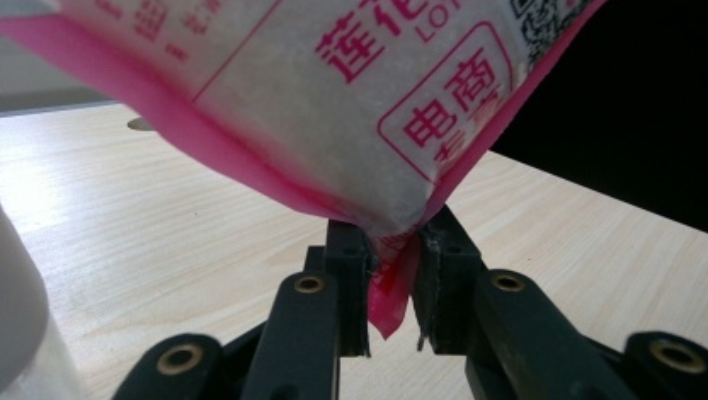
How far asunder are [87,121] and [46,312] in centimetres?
34.8

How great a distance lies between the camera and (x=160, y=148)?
32.0 centimetres

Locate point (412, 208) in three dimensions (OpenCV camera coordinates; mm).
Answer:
(13, 2, 80)

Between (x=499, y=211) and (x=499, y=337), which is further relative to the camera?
(x=499, y=211)

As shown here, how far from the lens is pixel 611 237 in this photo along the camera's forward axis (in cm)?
25.4

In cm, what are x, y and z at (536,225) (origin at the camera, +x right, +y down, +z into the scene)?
(12.9, 1.8, 25.9)

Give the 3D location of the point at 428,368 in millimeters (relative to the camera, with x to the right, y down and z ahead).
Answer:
(32, 72, 156)

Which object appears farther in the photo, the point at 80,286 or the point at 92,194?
the point at 92,194

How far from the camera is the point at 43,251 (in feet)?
0.65

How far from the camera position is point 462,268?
7.4 cm

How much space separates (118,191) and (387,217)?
24.6 cm

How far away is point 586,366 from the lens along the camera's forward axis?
0.05 meters

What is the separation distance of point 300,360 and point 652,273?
25.7 centimetres

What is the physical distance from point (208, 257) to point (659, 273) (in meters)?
0.27

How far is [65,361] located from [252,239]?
101 millimetres

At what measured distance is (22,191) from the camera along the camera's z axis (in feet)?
0.81

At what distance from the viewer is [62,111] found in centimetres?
37.5

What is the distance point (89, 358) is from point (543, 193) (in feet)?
1.02

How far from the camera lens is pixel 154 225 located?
225 mm

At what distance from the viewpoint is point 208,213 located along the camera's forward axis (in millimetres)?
241

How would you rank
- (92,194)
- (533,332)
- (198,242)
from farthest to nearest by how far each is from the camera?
(92,194)
(198,242)
(533,332)

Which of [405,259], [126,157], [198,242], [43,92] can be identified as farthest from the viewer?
[43,92]

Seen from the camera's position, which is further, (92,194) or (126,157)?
(126,157)
